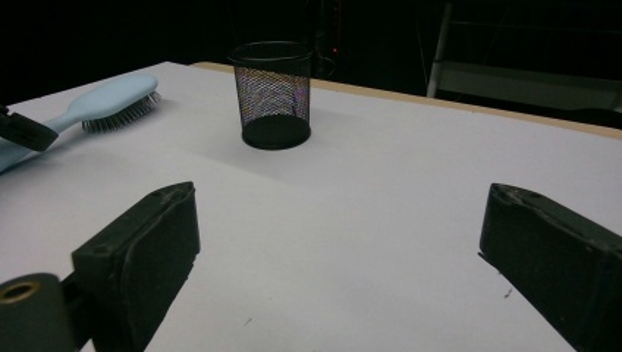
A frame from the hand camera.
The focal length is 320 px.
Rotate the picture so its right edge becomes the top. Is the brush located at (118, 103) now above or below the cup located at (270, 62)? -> below
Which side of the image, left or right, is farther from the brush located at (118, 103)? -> right
